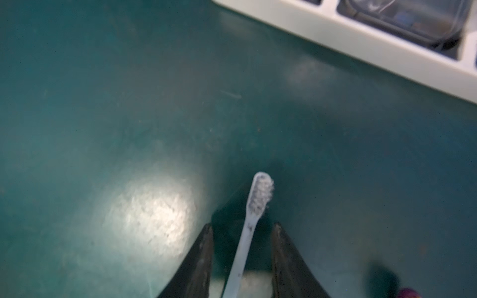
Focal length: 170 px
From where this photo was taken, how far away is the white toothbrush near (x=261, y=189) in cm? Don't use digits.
ten centimetres
